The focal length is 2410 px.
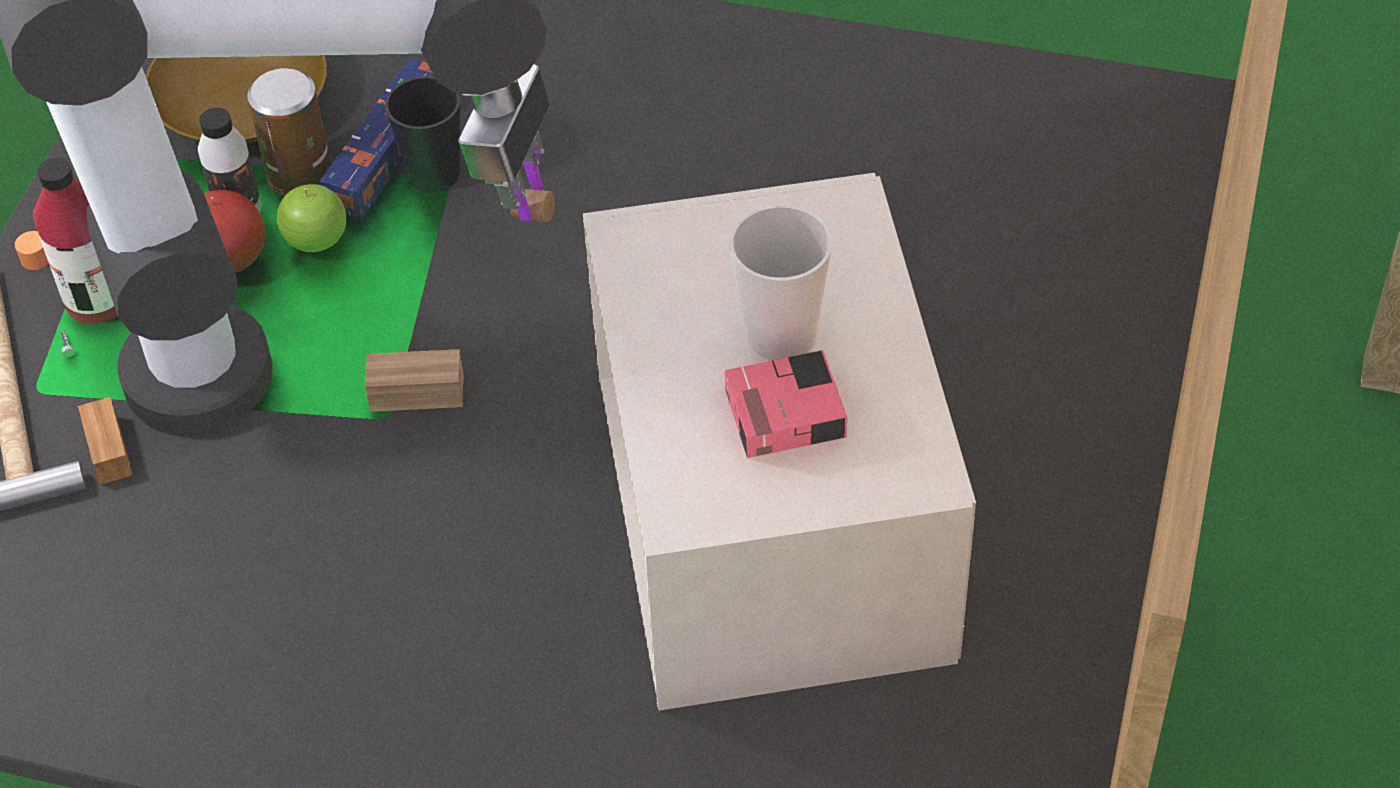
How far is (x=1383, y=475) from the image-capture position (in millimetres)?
3209

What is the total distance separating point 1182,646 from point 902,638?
1130 millimetres

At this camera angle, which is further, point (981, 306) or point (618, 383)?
point (981, 306)

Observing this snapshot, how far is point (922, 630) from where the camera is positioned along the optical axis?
6.598 ft

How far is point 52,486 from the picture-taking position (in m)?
2.184

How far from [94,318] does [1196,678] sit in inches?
57.27

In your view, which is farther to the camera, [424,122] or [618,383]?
[424,122]

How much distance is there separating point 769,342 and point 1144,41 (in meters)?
1.963

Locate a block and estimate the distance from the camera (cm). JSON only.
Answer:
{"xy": [414, 380], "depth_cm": 222.9}

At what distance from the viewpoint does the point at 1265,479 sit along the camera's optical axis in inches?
126.40

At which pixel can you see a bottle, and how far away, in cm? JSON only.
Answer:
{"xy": [71, 244], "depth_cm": 224.7}

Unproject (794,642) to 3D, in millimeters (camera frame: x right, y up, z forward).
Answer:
(78, -205, 1993)

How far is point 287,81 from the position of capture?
2363 mm

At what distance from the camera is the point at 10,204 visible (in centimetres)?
360.3

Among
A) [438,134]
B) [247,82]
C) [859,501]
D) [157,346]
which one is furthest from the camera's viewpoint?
[247,82]

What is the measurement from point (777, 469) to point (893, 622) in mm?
181

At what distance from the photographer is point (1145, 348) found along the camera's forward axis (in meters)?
2.275

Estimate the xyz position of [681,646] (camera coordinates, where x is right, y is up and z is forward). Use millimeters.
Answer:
(-15, -206, 1970)

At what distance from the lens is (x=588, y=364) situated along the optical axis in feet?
7.491
